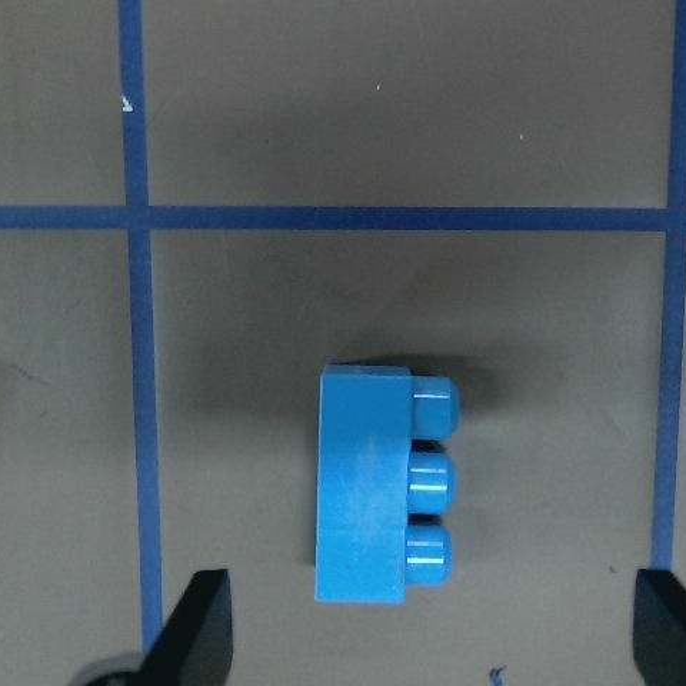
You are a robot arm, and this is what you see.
The along-axis distance from the fingertips to the blue block works out to 4.2 in.
The side offset from the fingertips to the blue block works out to 0.7 in left.
